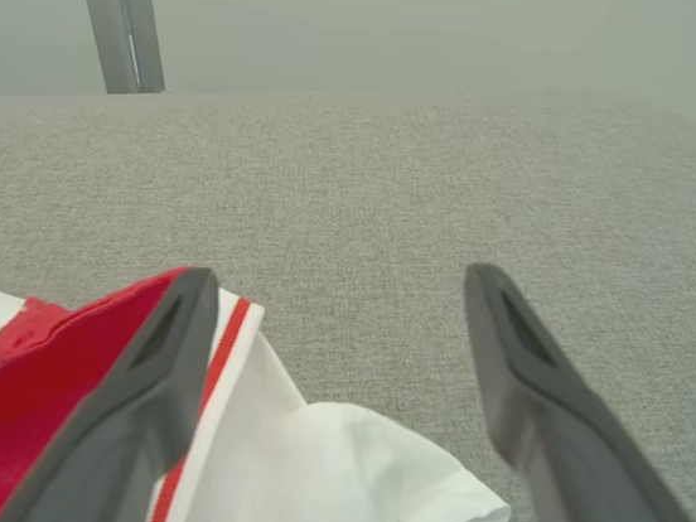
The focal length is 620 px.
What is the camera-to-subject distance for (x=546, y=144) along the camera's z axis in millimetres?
382

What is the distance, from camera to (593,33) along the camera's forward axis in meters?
0.723

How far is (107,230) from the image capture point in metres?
0.280

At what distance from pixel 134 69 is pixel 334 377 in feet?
1.912

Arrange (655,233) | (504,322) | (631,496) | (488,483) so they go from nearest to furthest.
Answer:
(631,496) → (504,322) → (488,483) → (655,233)

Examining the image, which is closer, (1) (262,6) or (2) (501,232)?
(2) (501,232)

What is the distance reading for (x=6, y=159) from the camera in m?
0.329

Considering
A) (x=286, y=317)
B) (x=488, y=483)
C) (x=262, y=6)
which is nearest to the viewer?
(x=488, y=483)

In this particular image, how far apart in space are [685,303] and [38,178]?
315mm

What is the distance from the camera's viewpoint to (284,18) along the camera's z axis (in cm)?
67.1

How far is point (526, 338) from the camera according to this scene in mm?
91

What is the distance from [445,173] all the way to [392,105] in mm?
95

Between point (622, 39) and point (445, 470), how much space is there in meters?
0.698

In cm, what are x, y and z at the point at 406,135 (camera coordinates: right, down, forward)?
(3.5, -7.7, 37.7)

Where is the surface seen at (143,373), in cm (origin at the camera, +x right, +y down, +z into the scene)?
(-2.8, 1.5, 8.3)

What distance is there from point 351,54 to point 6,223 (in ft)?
1.653

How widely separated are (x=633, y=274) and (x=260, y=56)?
1.729ft

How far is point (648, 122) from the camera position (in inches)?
16.58

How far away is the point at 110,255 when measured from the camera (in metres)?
0.265

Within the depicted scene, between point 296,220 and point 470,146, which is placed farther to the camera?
point 470,146

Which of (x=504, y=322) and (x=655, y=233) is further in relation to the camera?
(x=655, y=233)

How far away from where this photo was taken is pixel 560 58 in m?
0.737

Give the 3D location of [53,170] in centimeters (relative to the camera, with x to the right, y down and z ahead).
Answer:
(-15.7, -4.8, 32.0)
